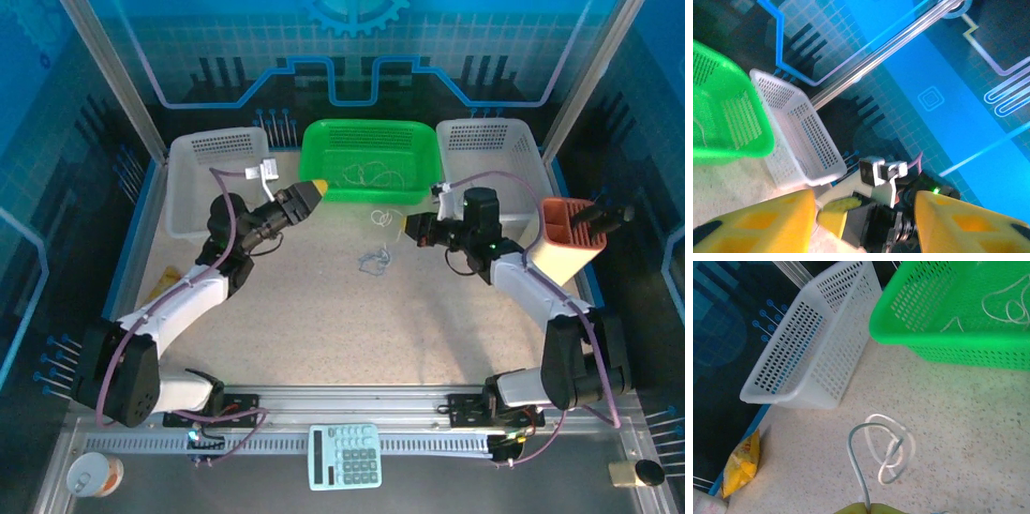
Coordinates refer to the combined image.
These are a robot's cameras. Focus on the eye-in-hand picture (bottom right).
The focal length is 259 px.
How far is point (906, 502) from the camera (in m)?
0.305
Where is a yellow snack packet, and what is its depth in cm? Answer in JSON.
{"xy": [743, 462], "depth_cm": 53.9}
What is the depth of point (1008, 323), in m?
0.322
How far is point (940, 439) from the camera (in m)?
0.316
